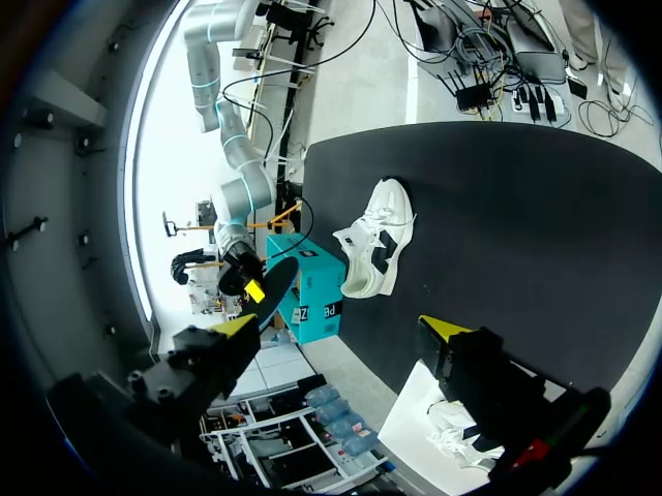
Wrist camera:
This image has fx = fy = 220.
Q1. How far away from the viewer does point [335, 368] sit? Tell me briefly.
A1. It's 7.9 feet away.

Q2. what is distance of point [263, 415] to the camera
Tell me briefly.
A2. About 6.8 feet.

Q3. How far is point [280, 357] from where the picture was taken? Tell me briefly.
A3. About 9.9 feet.

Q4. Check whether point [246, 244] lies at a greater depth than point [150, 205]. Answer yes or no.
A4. no

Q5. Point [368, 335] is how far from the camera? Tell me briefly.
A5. Somewhere near 2.0 feet.

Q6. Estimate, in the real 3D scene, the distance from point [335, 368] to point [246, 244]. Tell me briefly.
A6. approx 8.1 feet

